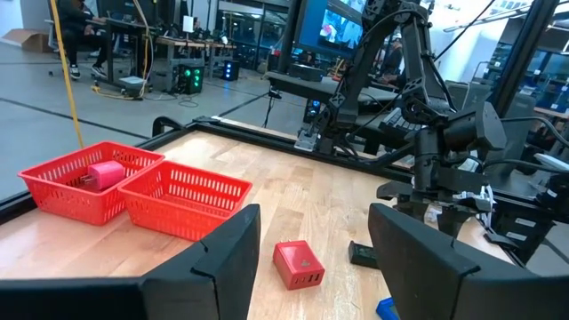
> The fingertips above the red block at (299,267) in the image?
Yes.
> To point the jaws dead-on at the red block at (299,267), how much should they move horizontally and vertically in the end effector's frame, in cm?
Move 0.4 centimetres to the right and 17.7 centimetres down.
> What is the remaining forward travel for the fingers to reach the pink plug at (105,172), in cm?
I'd say 31.0 centimetres.
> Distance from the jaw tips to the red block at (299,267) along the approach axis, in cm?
Still 18.2 centimetres.
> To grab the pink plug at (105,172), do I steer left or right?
Pretty sure it's left.
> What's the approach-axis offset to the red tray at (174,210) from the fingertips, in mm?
216 millimetres more.
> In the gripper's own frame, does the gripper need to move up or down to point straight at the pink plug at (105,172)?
In the end effector's frame, pointing straight at the pink plug at (105,172) requires the gripper to move down.
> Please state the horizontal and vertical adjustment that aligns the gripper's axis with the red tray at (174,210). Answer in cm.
The in-plane displacement from the gripper axis to the red tray at (174,210) amounts to 14.9 centimetres to the left and 12.0 centimetres down.
